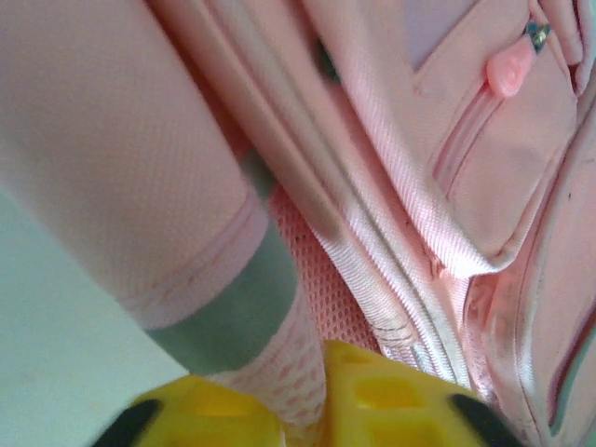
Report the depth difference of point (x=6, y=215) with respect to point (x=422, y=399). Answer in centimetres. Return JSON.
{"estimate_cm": 5}

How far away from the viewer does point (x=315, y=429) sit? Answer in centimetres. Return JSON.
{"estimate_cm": 6}

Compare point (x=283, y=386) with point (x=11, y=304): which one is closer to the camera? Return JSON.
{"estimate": "point (x=283, y=386)"}

